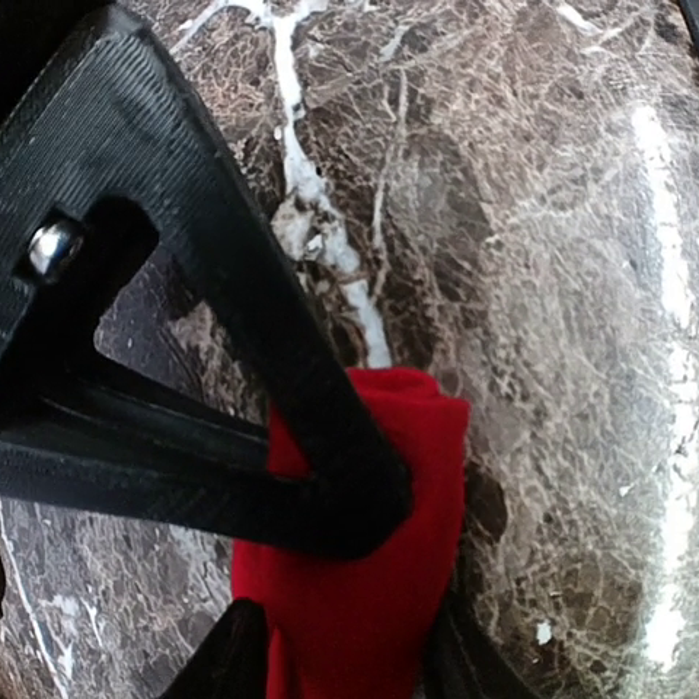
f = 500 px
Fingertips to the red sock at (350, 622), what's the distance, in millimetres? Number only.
10

